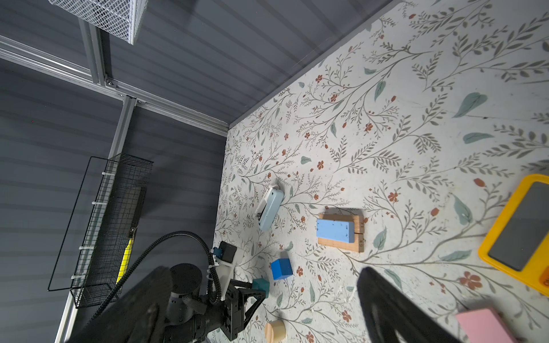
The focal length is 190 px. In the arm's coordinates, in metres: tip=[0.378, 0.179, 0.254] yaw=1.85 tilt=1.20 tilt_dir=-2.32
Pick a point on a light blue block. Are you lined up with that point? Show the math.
Light blue block: pixel (334, 230)
Going straight down, the gripper lands at: (429, 270)
Gap right in the picture ≈ -0.098 m
Gap up in the picture ≈ 0.052 m
Picture right, in the arm's axes = (cos(yaw), sin(yaw)) = (cos(1.85), sin(1.85)) = (-0.276, 0.961)
Picture up, in the arm's axes = (-sin(yaw), cos(yaw)) = (-0.961, -0.276)
Move = gap right × picture right + gap up × picture up = -0.098 × (-0.276, 0.961) + 0.052 × (-0.961, -0.276) = (-0.023, -0.109) m
Target = tip + move = (0.378, 0.179) + (-0.023, -0.109) = (0.355, 0.070) m
Distance to move = √((-0.023)² + (-0.109)²) = 0.111 m
Lined up (within 0.02 m)? 0.111 ≥ 0.02, so no
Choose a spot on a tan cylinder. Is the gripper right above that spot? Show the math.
Tan cylinder: pixel (275, 329)
Going straight down, the gripper lands at: (429, 270)
Gap right in the picture ≈ -0.271 m
Gap up in the picture ≈ -0.096 m
Picture right, in the arm's axes = (cos(yaw), sin(yaw)) = (cos(1.85), sin(1.85)) = (-0.276, 0.961)
Picture up, in the arm's axes = (-sin(yaw), cos(yaw)) = (-0.961, -0.276)
Move = gap right × picture right + gap up × picture up = -0.271 × (-0.276, 0.961) + (-0.096) × (-0.961, -0.276) = (0.167, -0.234) m
Target = tip + move = (0.378, 0.179) + (0.167, -0.234) = (0.545, -0.055) m
Distance to move = √(0.167² + (-0.234)²) = 0.287 m
Lined up (within 0.02 m)? 0.287 ≥ 0.02, so no
